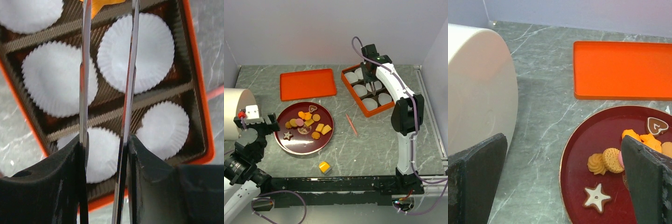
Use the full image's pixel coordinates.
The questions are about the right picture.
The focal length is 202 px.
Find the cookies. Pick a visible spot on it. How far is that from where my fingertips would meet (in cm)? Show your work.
Where the fingertips would meet: at (563, 136), depth ≈ 14.9 cm
Cookies: at (612, 159), depth ≈ 36.1 cm
Forward = object depth − fingertip depth = 36.1 − 14.9 = 21.2 cm
Right of the fingertips ≈ 7.9 cm
Down from the fingertips ≈ 6.6 cm
Distance = √(forward² + right² + down²) = √(21.2² + 7.9² + 6.6²) = 23.6 cm
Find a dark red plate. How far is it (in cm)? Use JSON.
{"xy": [579, 140], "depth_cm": 40.8}
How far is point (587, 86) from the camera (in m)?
0.496
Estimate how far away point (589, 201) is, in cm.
33.4
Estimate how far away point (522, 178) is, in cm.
36.5
